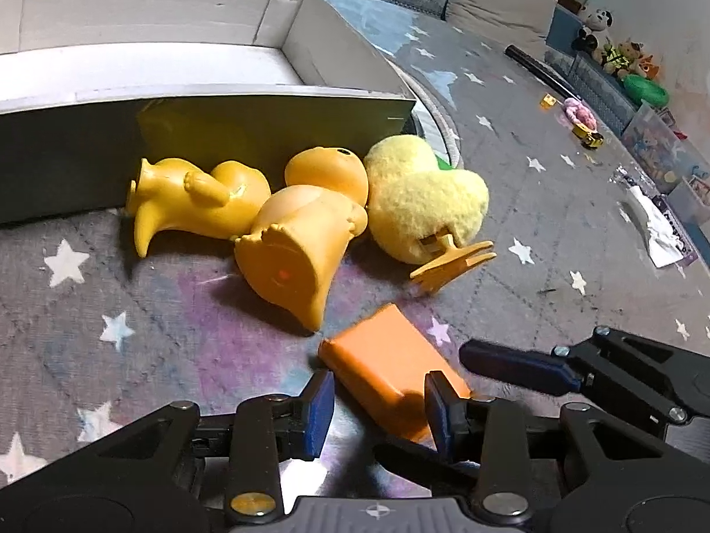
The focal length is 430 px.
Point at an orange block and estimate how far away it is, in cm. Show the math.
Location: (386, 369)
Edge pixels: (359, 404), (428, 341)
Size in pixels = √((428 − 359)² + (404 − 341)²) = 93 px
True size ≈ 4.2 cm
Distance from the camera = focal length × true size ÷ size in pixels = 430 × 4.2 ÷ 93 = 19.4 cm
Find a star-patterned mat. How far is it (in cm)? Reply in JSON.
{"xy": [57, 325], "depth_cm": 14.6}
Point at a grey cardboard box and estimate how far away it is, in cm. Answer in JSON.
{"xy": [29, 163], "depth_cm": 13.6}
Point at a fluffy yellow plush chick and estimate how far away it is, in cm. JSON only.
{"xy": [424, 204], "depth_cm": 21.2}
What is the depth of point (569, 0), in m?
2.20
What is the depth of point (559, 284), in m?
0.31
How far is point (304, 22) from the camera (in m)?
0.32
